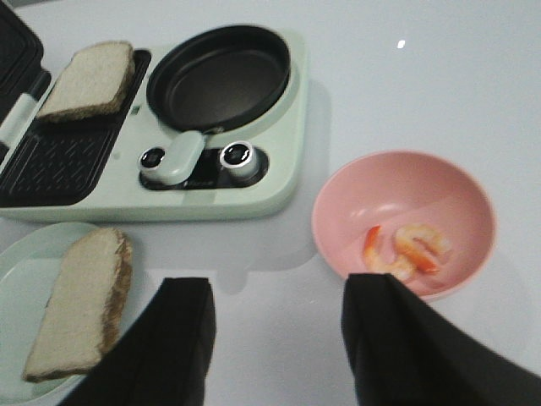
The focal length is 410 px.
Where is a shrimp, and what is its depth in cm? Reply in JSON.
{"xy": [418, 240], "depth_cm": 34.9}
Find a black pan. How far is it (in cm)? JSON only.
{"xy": [222, 78], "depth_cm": 47.4}
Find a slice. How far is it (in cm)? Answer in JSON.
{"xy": [78, 333], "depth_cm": 34.3}
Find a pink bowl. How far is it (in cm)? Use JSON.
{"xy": [391, 189], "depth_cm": 36.8}
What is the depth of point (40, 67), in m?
0.560
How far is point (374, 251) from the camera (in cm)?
35.4
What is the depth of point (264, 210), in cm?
37.6
